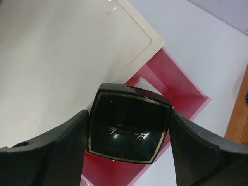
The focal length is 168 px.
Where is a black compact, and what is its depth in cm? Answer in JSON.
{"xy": [128, 129], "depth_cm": 13.4}
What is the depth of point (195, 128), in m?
0.098
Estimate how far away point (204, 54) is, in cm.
43.9
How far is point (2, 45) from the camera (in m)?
0.143
